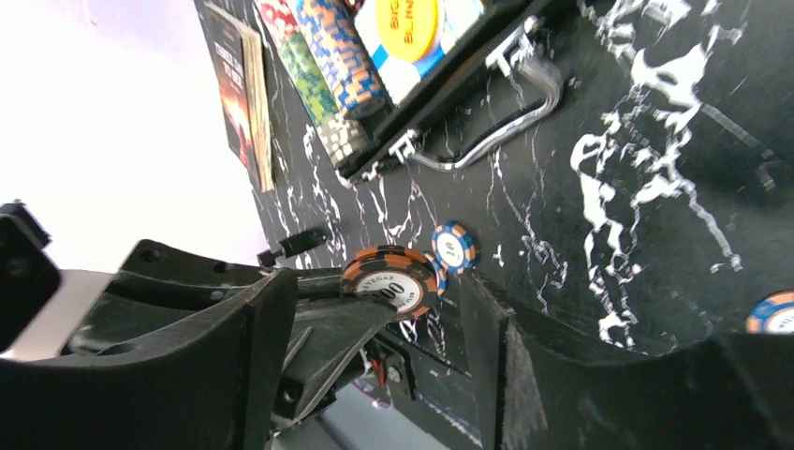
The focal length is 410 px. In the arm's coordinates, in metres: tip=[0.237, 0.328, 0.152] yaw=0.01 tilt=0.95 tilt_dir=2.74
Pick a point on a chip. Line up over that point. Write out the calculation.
Chip: at (456, 250)
Going straight down, the gripper lands at: (403, 264)
Offset right in the picture: about -0.077 m, after correcting for the viewing angle (in raw pixels, the point is right of the landing spot)
Offset up in the picture: about -0.081 m, after correcting for the viewing angle (in raw pixels, the point is above the landing spot)
Picture right, in the arm's axes = (cos(yaw), sin(yaw)) = (cos(0.01), sin(0.01)) = (1.000, 0.010)
Picture up, in the arm's axes = (-sin(yaw), cos(yaw)) = (-0.010, 1.000)
Move = offset right * picture right + offset up * picture up = -0.077 * (1.000, 0.010) + (-0.081) * (-0.010, 1.000) = (-0.076, -0.082) m
Target = tip + move = (0.237, 0.328) + (-0.076, -0.082) = (0.161, 0.246) m
Length of the move = sqrt((-0.076)^2 + (-0.082)^2) = 0.112 m
Lined up to begin with (within 0.02 m)? 0.112 >= 0.02, so no
